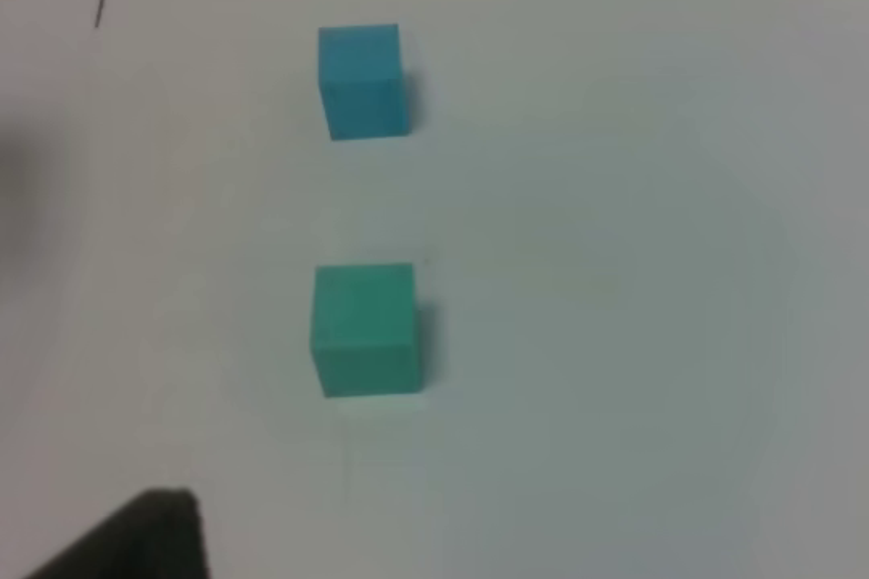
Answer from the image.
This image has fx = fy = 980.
[request] Tell me how wide the green cube at (366,327) is. (in centimetres) Reply in plain English.
[reply] Best guess: 4.3 cm.
[request] Tell me: the green cube at (366,327) or the blue cube at (359,79), which is nearer the camera? Reply in plain English.
[reply] The green cube, I think.
